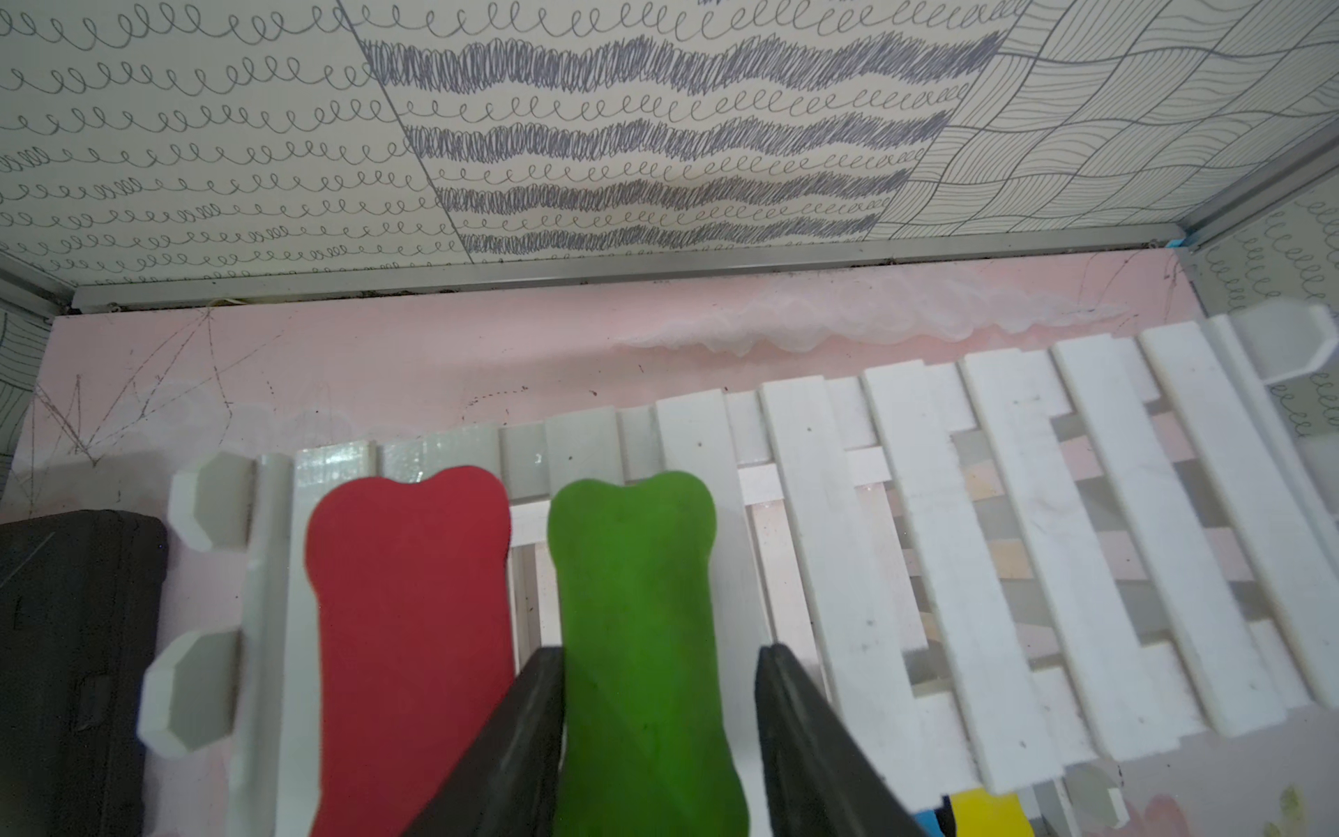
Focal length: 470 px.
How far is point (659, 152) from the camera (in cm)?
37.1
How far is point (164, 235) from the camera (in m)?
0.402
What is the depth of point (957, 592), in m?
0.120
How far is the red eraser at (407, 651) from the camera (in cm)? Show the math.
True size ≈ 3.6 cm
Edge pixels: (321, 654), (512, 649)
Size in the image = √((512 - 321)² + (654 - 649)²) = 191 px
Depth = focal length × true size / size in the image = 470 × 3.6 / 191 = 8.9 cm
